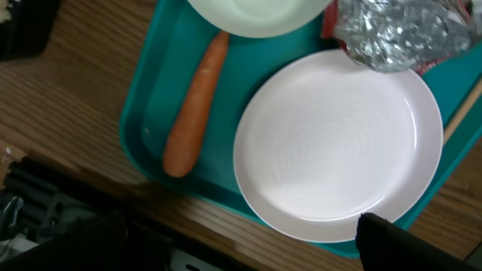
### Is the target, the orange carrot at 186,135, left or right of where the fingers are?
left

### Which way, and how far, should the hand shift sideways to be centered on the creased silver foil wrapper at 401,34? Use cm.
right 11.1 cm

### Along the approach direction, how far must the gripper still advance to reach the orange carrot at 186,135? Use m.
roughly 0.119 m

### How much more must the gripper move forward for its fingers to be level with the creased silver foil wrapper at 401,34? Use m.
roughly 0.111 m

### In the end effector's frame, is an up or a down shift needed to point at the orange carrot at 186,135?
down

